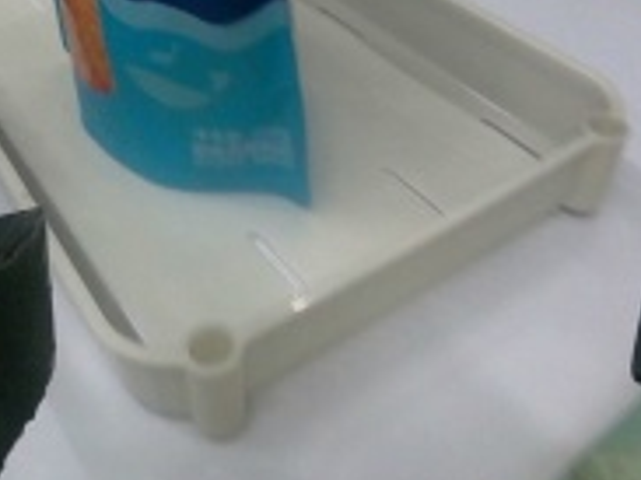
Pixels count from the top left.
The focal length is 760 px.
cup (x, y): not in the image
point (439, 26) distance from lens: 13.5 inches
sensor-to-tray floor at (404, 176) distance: 12.1 inches
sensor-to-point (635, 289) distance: 10.8 inches
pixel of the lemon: lemon not found
